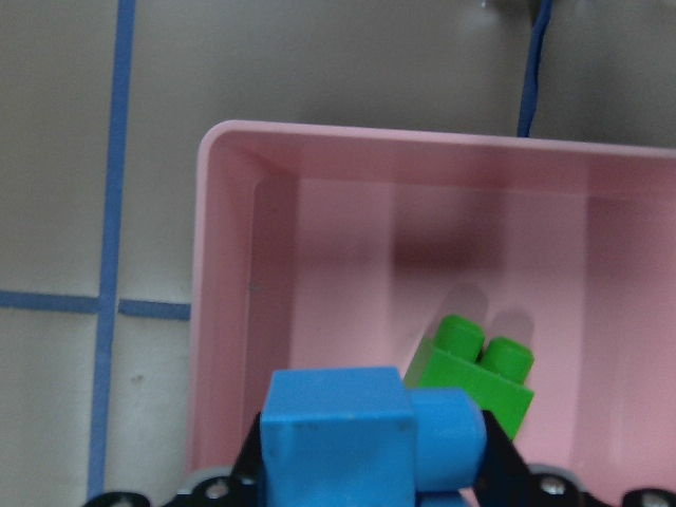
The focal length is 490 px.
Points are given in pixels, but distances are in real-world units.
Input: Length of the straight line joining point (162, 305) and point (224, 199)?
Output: 10.7 cm
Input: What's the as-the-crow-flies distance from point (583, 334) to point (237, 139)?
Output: 24.6 cm
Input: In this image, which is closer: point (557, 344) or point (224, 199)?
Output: point (224, 199)
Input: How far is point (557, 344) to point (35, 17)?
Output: 37.4 cm
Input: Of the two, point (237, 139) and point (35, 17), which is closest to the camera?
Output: point (237, 139)
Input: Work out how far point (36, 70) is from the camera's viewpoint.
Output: 28.7 cm
